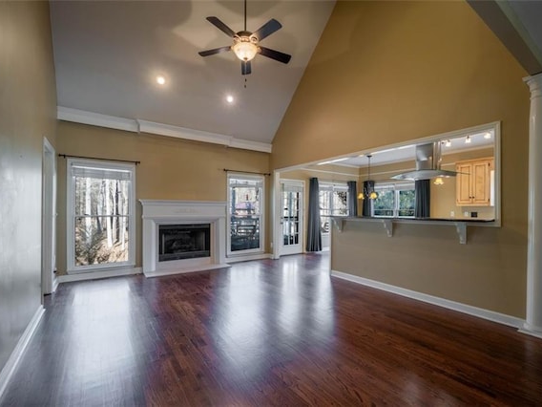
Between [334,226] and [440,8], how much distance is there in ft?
11.9

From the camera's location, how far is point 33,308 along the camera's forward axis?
3053 millimetres

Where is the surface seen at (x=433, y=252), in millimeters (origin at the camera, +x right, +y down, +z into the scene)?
(2304, 694, 3745)

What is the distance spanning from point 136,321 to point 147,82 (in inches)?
157

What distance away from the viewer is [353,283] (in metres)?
4.74

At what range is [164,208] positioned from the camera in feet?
18.6

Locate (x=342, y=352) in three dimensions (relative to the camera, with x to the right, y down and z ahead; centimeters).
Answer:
(66, 136, 246)

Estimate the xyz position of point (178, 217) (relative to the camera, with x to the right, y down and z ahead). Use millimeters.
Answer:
(-1964, 296, 5823)

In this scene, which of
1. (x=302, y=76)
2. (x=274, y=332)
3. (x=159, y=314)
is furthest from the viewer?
(x=302, y=76)

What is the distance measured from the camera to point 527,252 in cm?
286

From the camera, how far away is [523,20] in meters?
2.11

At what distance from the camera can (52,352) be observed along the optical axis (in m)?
2.52

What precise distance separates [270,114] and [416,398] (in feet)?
19.0

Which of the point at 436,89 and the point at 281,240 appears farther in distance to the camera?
the point at 281,240

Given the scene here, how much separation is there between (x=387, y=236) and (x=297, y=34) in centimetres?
395

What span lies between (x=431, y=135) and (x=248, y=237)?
4822 millimetres

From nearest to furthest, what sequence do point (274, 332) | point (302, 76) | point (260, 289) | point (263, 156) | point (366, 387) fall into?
point (366, 387) < point (274, 332) < point (260, 289) < point (302, 76) < point (263, 156)

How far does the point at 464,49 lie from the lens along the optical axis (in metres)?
3.25

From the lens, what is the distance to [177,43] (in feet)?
14.6

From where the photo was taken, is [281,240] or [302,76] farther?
[281,240]

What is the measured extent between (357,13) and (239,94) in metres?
2.57

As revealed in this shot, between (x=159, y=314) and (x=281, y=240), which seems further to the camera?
(x=281, y=240)

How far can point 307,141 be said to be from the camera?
5774 millimetres
